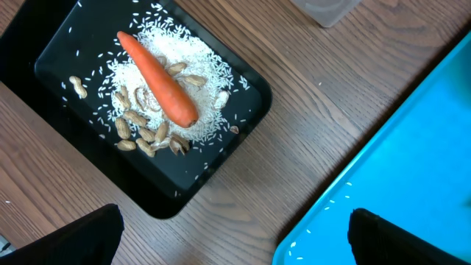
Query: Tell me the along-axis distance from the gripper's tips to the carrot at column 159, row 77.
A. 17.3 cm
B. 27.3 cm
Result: A
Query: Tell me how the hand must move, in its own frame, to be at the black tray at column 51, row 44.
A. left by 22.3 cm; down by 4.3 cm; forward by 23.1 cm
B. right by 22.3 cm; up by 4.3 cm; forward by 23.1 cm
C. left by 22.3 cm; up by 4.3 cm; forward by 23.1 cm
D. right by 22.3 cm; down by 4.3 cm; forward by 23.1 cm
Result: C
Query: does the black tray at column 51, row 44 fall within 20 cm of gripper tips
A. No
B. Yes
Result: A
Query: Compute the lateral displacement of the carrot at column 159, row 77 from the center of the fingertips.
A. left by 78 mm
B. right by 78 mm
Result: A
